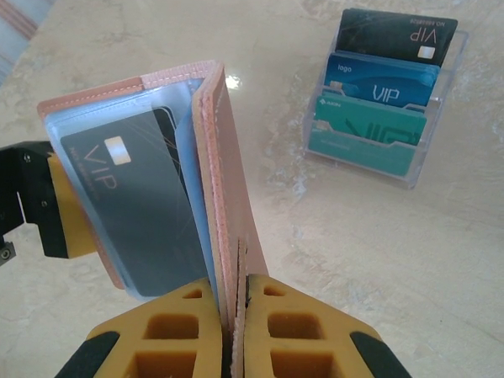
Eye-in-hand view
Suppose the blue card located at (378,79) and the dark card located at (134,201) were shifted, keeping their distances from the camera, so it looked straight through both. Which would be in front, the dark card located at (134,201) or the blue card located at (378,79)?
the dark card

In a NumPy image array indexed as img[row, col] with row 0 at the top, is the row index of the dark card located at (134,201) smaller than that of the blue card located at (378,79)?
no

From the camera's view, which side of the gripper, left or right, is the same side the teal card located at (369,132) is on?
right

With pixel rows counted downward from the top edge, which has the smaller row number, the dark card located at (134,201) or the blue card located at (378,79)?
the blue card

Name the side of the teal card located at (369,132) where the dark card located at (134,201) isn't, right or left.
right

Is this statement true or false: the blue card located at (378,79) is not to the left of the dark card located at (134,201)?
true

